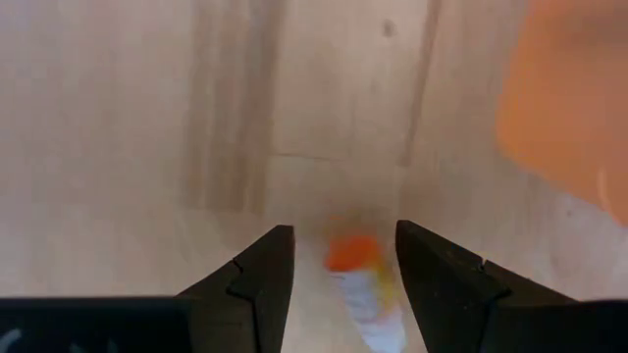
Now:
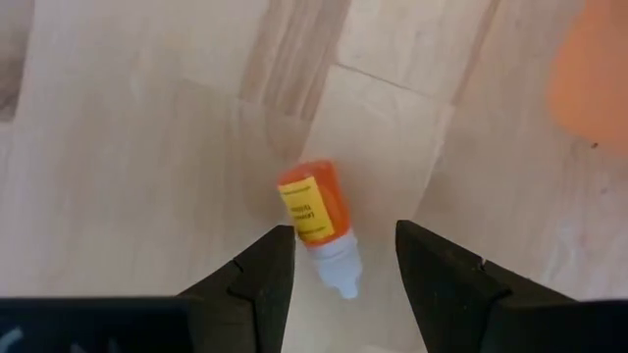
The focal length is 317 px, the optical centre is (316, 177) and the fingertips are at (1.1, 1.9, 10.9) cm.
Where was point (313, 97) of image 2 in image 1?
[258, 190]
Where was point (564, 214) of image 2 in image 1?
[532, 242]
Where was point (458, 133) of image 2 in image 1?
[413, 191]
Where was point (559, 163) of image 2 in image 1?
[520, 198]
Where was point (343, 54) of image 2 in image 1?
[280, 144]
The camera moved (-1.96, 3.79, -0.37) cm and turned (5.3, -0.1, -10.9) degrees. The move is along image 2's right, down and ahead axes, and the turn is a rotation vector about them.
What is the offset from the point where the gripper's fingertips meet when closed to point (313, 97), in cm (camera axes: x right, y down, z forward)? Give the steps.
Same point in image 1: (258, 190)
Lens distortion: small
With the camera's turn undone = (258, 190) rotated by (-5.3, 0.1, 10.9) degrees = (254, 208)
Parallax in y = 208 - 97 = 111 px
Pixels from centre = 208 - 177 = 31 px
Depth = (focal length × move down - pixels from centre × move ahead) / parallax = (317 × 3.79 - 31 × (-0.37)) / 111 = (1201.43 - (-11.47)) / 111 = 1212.9 / 111 = 10.9 cm
Right of the camera = (x - centre x) × depth / focal length = (313 - 316) × 10.9 / 317 = -0.1 cm
Down from the camera = (y - centre y) × depth / focal length = (97 - 177) × 10.9 / 317 = -2.8 cm
Offset = (right, down, depth) - fingertips = (-0.1, -2.8, 10.9) - (1.1, 1.9, 10.9) = (-1.2, -4.7, 0.0) cm
Between the fingers? no
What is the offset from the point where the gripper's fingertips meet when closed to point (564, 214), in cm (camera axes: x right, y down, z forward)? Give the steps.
Same point in image 1: (532, 242)
Lens distortion: small
With the camera's turn undone = (532, 242) rotated by (-5.3, 0.1, 10.9) degrees = (520, 315)
Parallax in y = 315 - 214 = 101 px
Pixels from centre = 315 - 177 = 138 px
Depth = (focal length × move down - pixels from centre × move ahead) / parallax = (317 × 3.79 - 138 × (-0.37)) / 101 = (1201.43 - (-51.06)) / 101 = 1252.49 / 101 = 12.4 cm
Right of the camera ≈ 9.9 cm
Down from the camera ≈ 1.5 cm
Offset = (right, down, depth) - fingertips = (9.9, 1.5, 12.4) - (1.1, 1.9, 10.9) = (8.8, -0.4, 1.5) cm
Between the fingers? no
